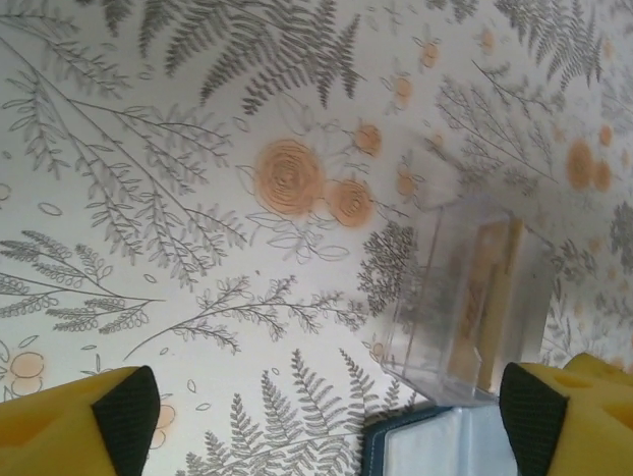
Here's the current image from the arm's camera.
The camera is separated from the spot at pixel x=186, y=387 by 7.3 inches.
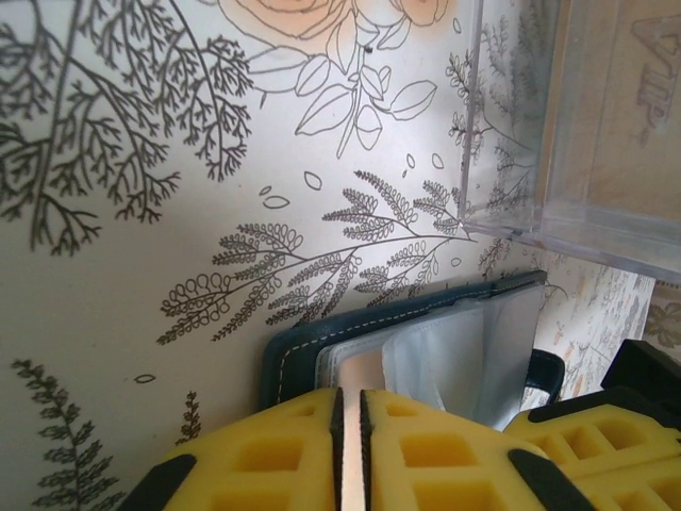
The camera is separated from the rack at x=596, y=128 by 4.9 inches.
